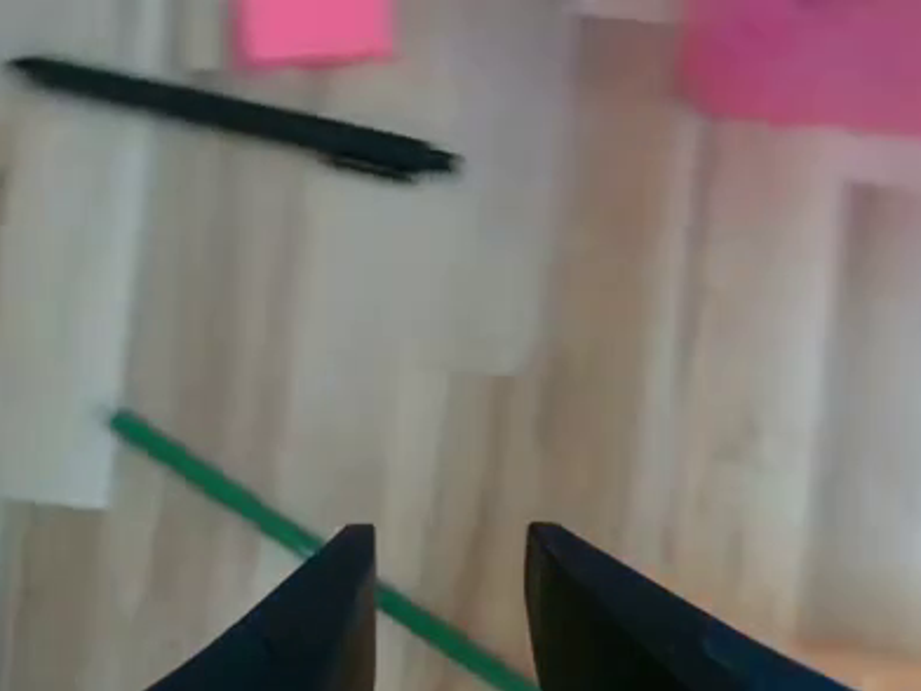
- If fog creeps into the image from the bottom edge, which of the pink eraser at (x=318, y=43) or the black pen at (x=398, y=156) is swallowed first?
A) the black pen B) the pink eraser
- A
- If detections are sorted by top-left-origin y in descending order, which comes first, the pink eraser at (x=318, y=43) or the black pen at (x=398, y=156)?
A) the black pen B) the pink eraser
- A
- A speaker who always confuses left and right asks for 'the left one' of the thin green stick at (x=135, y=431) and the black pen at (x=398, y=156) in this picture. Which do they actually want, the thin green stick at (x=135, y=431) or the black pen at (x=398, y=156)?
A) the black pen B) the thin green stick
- A
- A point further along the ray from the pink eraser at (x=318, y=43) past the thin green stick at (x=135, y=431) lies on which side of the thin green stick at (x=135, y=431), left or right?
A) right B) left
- B
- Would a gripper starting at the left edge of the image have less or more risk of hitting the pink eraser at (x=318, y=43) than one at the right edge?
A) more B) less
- A
